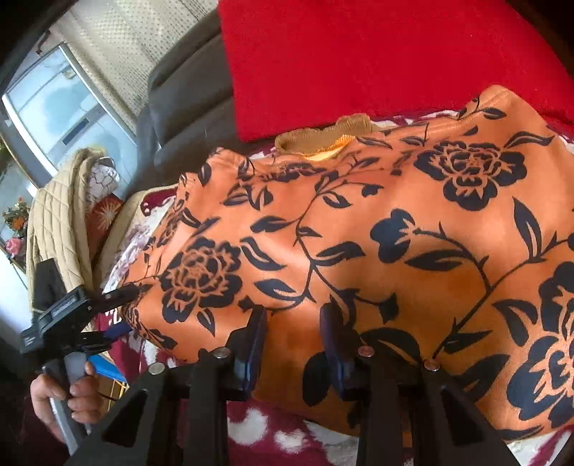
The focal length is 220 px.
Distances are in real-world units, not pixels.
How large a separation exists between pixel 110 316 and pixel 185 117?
582 millimetres

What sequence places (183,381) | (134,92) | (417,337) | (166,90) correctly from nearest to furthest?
(183,381), (417,337), (166,90), (134,92)

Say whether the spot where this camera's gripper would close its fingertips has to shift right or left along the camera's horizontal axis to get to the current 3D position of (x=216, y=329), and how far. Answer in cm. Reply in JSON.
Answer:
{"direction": "left", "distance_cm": 4.4}

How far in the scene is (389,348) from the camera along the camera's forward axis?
8.5 centimetres

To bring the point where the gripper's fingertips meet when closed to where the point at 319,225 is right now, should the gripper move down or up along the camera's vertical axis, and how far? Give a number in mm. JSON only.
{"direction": "up", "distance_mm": 51}

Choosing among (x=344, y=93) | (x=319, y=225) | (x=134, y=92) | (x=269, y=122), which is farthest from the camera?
(x=134, y=92)

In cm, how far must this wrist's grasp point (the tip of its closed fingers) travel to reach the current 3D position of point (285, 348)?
2.9

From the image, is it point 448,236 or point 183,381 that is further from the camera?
point 448,236

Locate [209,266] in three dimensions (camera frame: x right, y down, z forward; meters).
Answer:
(-0.056, 0.011, 0.143)

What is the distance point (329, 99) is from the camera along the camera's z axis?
324 mm

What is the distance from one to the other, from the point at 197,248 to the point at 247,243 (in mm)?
46

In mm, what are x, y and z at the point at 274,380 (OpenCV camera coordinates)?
(-8, 67, 100)

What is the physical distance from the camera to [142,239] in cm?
42.4

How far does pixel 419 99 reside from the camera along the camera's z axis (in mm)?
250

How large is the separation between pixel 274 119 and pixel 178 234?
0.327 m

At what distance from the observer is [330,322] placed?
0.299 feet

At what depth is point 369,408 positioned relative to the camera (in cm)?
4.7

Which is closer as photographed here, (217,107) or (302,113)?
(302,113)

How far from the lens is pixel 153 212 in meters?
0.525

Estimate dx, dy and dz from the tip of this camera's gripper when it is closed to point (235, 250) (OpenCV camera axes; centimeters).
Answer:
(-3.7, -3.7, 1.1)

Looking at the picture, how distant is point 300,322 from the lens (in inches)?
4.24

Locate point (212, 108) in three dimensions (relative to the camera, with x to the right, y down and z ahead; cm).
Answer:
(-21.1, -38.5, 47.4)

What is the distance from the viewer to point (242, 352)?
0.074m

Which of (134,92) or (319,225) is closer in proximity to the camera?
(319,225)

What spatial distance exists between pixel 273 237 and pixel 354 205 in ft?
0.166

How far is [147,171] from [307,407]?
90.1cm
